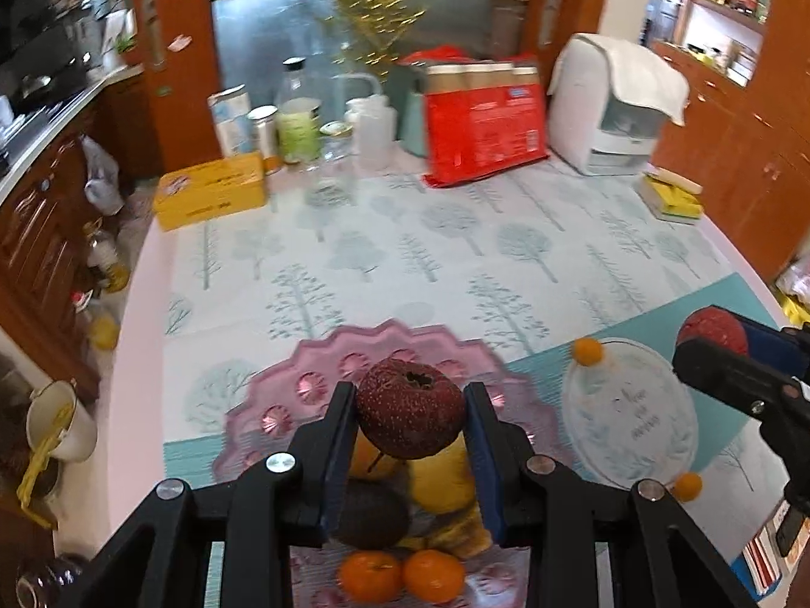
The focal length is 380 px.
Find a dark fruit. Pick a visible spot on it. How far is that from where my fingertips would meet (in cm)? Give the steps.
Where the fingertips would meet: pixel (403, 397), depth ≈ 13.1 cm
Dark fruit: pixel (411, 409), depth ≈ 10.3 cm
Forward = object depth - fingertip depth = 10.3 - 13.1 = -2.8 cm
Right of the fingertips ≈ 0.2 cm
Down from the fingertips ≈ -0.4 cm
Total distance = √(forward² + right² + down²) = √((-2.8)² + 0.2² + (-0.4)²) = 2.8 cm
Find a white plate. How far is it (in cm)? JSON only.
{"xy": [627, 412], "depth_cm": 35.9}
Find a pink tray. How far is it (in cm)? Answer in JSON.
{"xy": [289, 393], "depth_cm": 30.2}
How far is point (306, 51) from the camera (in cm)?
55.5
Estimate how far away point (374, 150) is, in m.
0.60
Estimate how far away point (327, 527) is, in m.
0.07
